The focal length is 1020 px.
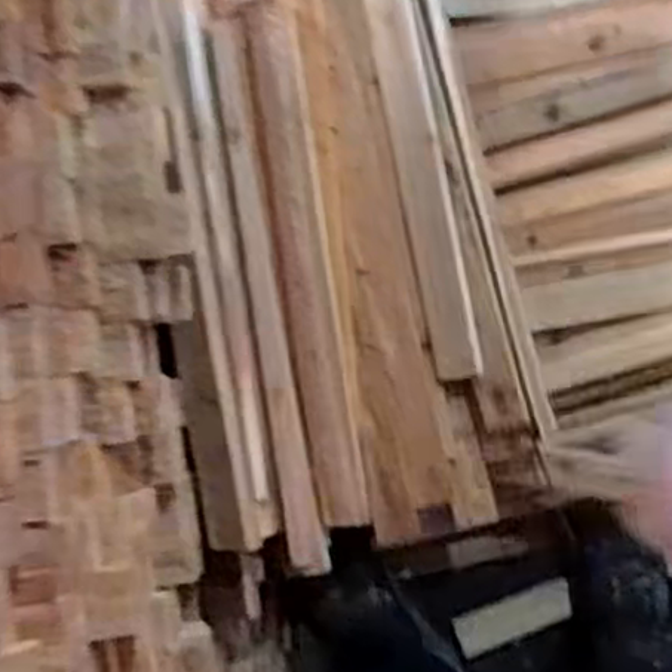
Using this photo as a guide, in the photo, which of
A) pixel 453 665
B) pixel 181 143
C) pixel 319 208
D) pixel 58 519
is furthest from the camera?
pixel 453 665

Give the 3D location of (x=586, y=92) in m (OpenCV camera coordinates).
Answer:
(0.260, -0.253, 1.028)

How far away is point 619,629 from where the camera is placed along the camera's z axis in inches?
47.42

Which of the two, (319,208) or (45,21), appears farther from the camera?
(319,208)

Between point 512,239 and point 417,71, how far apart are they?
7.89 inches

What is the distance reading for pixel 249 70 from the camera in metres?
0.96

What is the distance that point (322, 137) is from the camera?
3.237 ft

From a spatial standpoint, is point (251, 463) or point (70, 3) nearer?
point (70, 3)

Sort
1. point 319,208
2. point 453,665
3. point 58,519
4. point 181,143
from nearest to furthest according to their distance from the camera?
point 58,519 → point 181,143 → point 319,208 → point 453,665

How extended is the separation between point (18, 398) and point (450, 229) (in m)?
0.54

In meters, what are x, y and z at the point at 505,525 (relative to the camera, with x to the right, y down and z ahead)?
(0.208, 0.230, 1.249)

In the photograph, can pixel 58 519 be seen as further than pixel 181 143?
No

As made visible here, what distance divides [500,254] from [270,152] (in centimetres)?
24.9

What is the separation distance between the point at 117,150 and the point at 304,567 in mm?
456

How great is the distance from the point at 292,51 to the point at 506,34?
22.2 cm

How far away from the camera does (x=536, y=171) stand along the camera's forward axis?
1.04 m

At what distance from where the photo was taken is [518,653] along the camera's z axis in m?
1.23

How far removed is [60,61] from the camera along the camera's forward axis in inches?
27.16

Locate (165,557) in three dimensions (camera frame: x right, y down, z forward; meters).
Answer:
(-0.140, 0.183, 0.884)

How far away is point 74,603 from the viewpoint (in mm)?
634

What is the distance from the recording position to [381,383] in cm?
102.1

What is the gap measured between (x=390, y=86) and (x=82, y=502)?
531 mm

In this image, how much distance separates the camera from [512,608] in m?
1.24
